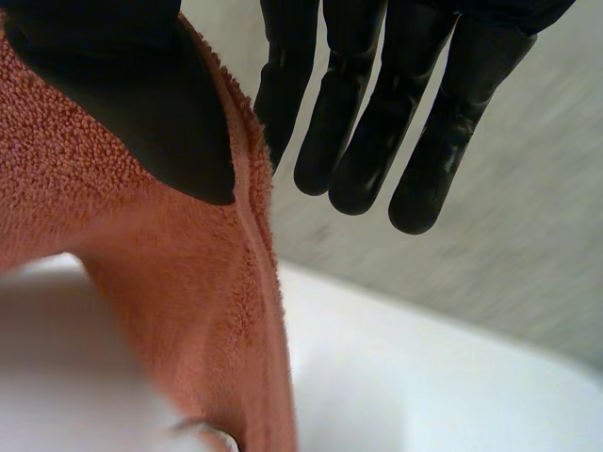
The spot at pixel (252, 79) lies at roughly 61.7cm from the camera.
